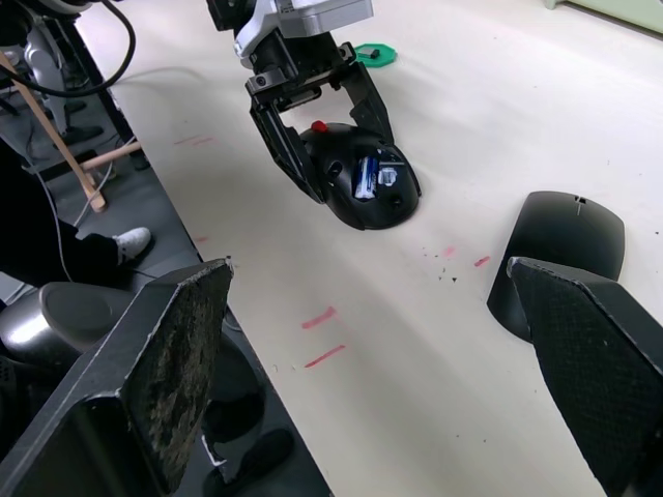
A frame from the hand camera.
**Tell me whether pixel x=269, y=349 is closer to the camera than pixel x=383, y=473.
Options: No | Yes**
No

**Pixel x=454, y=354 vs pixel x=241, y=172: is the first one farther from the camera?
Options: Yes | No**
No

**Where along the depth axis is pixel x=384, y=158, counting from the camera?
Options: 10 in | 7 in**
10 in

**Depth to pixel x=429, y=273, please.
Options: 9 in | 5 in | 3 in | 16 in**
9 in

**What's the camera's distance to pixel x=208, y=126?
Options: 39 in | 23 in | 14 in | 66 in**
14 in

**If you stretched a string from pixel x=383, y=473 straight to pixel x=208, y=126, how long would it be?
Options: 7 in | 12 in | 5 in**
12 in

